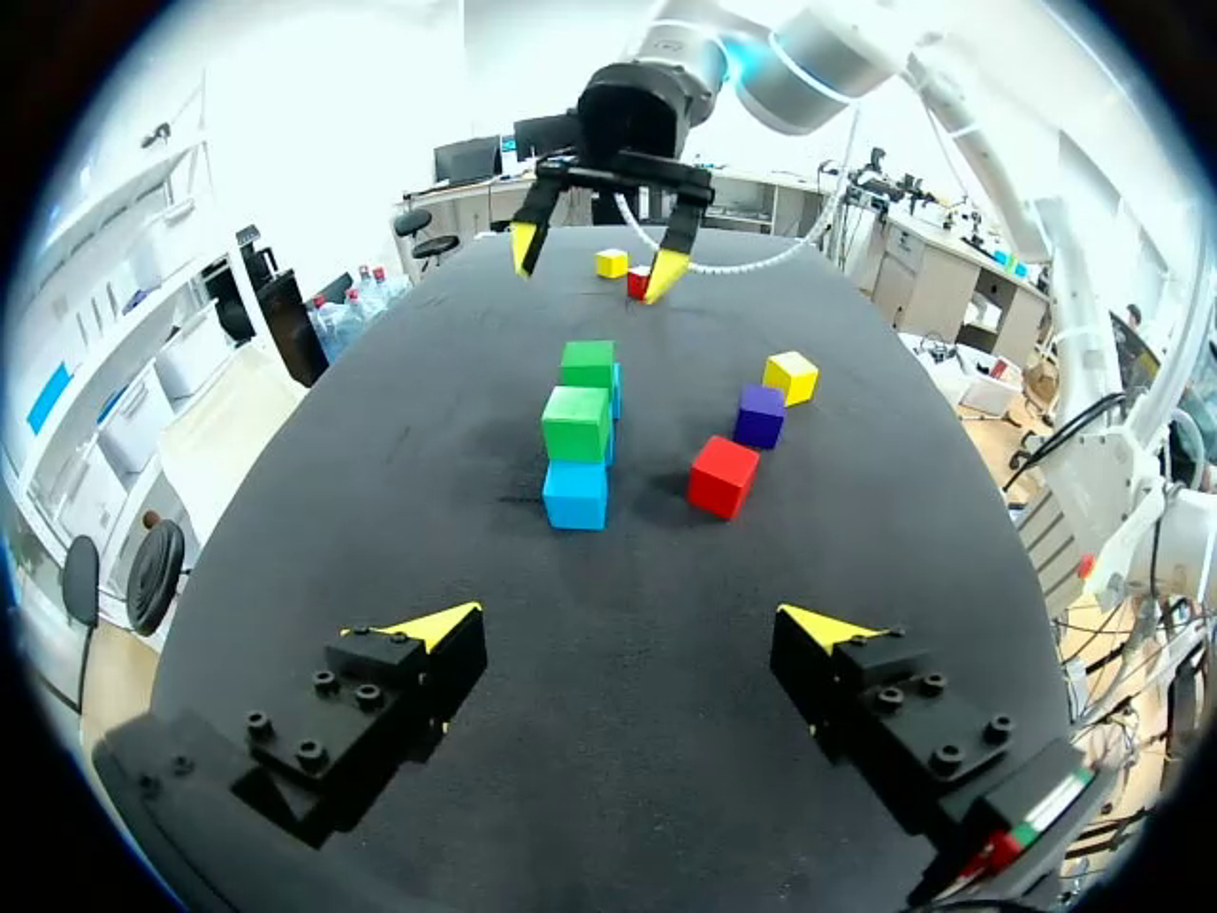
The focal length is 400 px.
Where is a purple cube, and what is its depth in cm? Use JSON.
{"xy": [763, 404], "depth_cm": 25.0}
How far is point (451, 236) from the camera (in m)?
2.081
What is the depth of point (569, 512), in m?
0.212
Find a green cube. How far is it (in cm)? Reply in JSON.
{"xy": [577, 419], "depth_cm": 19.7}
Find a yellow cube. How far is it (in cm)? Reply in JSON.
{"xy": [792, 375], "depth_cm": 27.5}
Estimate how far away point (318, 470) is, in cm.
25.4
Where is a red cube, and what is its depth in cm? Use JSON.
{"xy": [725, 466], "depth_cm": 21.4}
